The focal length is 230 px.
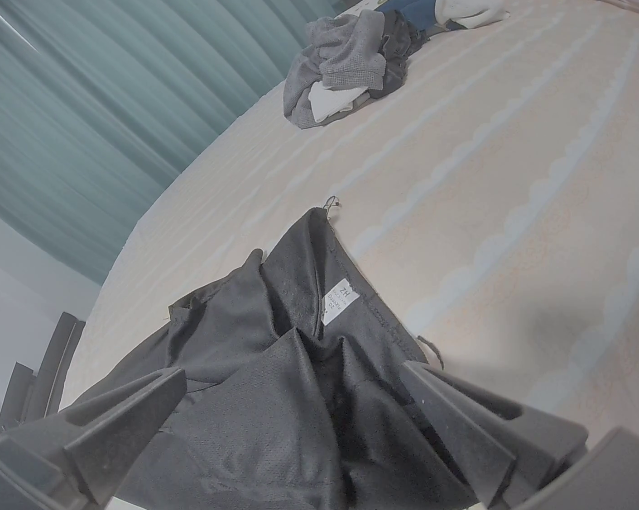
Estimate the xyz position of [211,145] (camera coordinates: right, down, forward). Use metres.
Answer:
(-0.538, -0.563, 1.050)

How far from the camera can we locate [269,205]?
0.300 meters

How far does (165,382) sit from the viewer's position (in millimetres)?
68

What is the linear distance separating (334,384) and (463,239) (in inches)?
4.59

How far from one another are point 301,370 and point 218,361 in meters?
0.094

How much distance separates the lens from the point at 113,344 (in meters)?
0.381

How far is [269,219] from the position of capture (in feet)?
0.920

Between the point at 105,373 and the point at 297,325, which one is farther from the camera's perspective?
the point at 105,373

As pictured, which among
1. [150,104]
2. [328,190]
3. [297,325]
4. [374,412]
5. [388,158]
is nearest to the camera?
[374,412]

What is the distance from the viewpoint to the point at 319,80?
357 mm

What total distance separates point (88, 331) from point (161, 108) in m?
1.343

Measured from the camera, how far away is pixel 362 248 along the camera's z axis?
182 mm

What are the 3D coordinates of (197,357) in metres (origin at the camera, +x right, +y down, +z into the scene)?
(-0.114, 0.100, 0.194)

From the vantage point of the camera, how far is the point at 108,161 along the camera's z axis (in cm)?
118.9

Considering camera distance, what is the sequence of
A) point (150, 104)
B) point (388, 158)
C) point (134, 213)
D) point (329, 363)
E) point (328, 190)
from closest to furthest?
point (329, 363) → point (388, 158) → point (328, 190) → point (150, 104) → point (134, 213)

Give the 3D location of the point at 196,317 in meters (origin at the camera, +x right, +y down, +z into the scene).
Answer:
(-0.130, 0.068, 0.226)

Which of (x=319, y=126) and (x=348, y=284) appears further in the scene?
(x=319, y=126)

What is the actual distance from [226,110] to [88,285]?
218.9 centimetres

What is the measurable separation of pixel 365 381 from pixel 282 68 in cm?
164.5

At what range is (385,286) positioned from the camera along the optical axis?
0.506 feet

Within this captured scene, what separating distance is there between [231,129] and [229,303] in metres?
1.062

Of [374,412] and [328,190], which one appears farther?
[328,190]

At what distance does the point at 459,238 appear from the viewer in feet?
0.465
